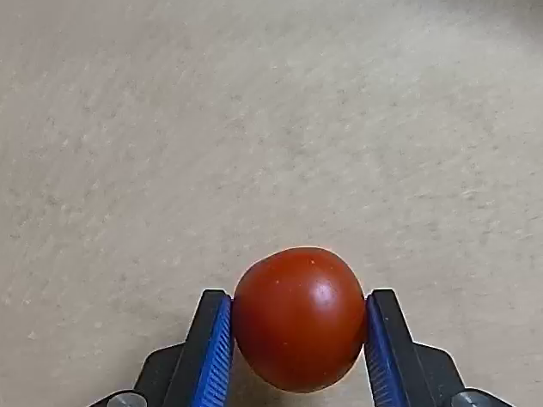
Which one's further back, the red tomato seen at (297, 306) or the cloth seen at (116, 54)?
The cloth
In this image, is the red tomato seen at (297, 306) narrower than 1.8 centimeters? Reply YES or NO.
NO
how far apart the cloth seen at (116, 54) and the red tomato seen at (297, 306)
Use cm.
About 10.9 centimeters
